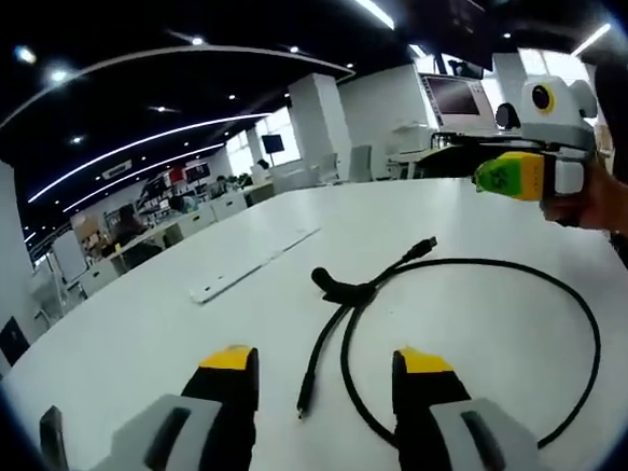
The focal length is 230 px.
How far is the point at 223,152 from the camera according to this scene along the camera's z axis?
574.0 centimetres

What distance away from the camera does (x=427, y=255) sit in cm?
27.1

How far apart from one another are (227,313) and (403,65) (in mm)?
4984

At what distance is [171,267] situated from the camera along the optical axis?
1.693 feet

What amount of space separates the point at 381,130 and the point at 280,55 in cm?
248.7

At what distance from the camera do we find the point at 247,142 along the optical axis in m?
5.497

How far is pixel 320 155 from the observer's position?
400.9 centimetres

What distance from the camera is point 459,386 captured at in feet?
0.191

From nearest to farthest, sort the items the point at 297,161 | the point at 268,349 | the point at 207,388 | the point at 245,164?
the point at 207,388, the point at 268,349, the point at 297,161, the point at 245,164

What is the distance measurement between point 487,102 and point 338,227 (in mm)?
876

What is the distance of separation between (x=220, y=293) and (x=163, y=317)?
111mm

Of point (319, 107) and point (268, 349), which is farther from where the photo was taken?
point (319, 107)

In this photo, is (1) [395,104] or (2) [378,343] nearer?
(2) [378,343]

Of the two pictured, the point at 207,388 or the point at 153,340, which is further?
the point at 153,340

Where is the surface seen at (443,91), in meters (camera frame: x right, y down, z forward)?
(0.466, -0.534, 0.609)

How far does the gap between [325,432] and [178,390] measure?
149mm

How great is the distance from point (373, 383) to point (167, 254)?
2.530ft

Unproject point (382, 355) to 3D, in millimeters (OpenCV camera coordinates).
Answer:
(54, 94, 156)

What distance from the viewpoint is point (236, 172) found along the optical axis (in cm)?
578.4

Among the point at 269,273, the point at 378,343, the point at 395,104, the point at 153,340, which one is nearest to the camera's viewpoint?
the point at 378,343

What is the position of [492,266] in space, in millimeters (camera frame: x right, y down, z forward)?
(206, 35, 202)

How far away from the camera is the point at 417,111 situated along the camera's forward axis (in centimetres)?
344.2

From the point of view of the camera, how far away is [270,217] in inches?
28.34
